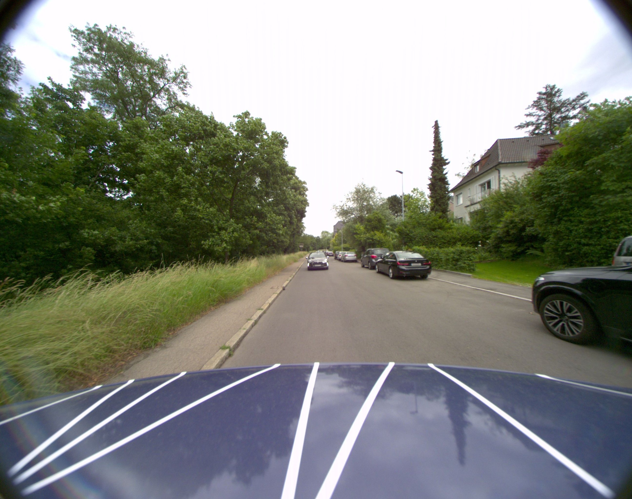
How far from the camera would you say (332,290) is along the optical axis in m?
9.19

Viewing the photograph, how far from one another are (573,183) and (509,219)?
4831mm

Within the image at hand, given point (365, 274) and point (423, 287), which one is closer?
point (423, 287)

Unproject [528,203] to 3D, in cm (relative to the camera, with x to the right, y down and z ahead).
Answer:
(1036, -236, 1088)

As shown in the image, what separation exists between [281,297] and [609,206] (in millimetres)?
11426

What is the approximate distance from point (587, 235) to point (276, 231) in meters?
14.1

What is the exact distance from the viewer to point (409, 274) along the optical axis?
33.8 feet

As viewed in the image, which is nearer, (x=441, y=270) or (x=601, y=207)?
(x=601, y=207)

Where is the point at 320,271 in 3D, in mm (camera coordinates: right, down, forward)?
(249, 1518, 17582)

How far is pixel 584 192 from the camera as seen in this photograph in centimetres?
928

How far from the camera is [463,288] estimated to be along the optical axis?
876 cm

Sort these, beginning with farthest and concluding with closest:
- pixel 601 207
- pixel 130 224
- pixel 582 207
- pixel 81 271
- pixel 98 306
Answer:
pixel 130 224
pixel 81 271
pixel 582 207
pixel 601 207
pixel 98 306

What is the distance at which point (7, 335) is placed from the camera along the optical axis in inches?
99.6

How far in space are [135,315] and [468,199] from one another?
30064 millimetres

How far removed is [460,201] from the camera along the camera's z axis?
2856 cm

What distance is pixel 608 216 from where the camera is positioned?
746 centimetres

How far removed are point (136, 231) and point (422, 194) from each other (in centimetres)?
1957

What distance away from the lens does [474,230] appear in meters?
17.9

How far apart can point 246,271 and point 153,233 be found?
7.69 metres

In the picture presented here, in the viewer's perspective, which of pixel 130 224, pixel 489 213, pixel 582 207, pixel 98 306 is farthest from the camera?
pixel 489 213

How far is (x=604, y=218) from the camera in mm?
7584

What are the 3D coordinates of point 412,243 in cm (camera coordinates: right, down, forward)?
(780, -67, 1819)

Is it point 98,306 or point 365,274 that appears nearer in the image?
point 98,306
